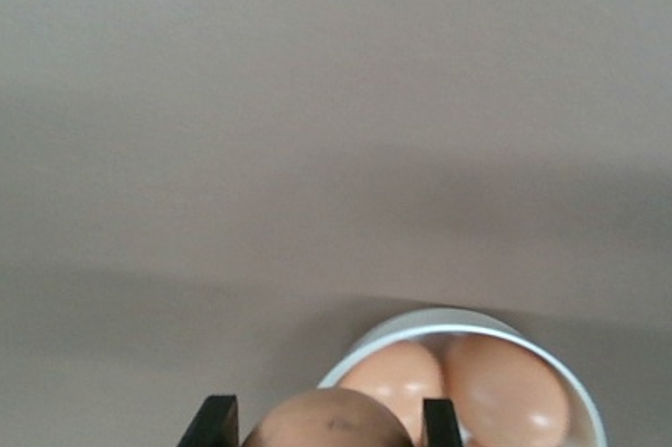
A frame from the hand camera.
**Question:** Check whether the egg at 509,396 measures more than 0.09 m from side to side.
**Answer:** no

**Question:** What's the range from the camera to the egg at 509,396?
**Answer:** Maybe 23.6 cm.

